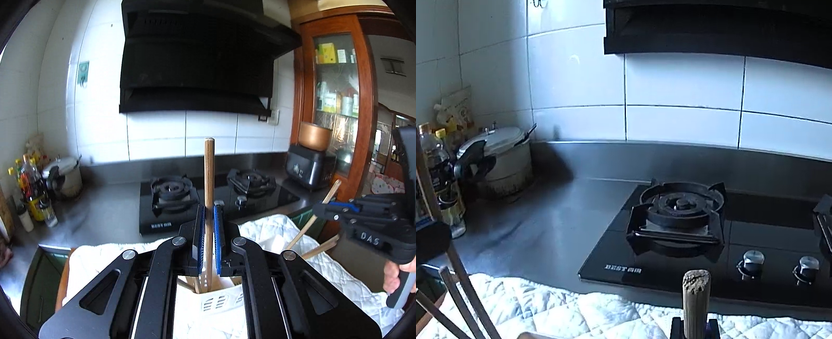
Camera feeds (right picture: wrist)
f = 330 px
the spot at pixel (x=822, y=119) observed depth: 76.3 cm.
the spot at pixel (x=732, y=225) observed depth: 70.9 cm.
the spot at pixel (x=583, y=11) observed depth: 89.1 cm.
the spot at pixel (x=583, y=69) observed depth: 95.5 cm.
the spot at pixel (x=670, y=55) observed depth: 85.8 cm.
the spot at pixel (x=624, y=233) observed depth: 71.1 cm.
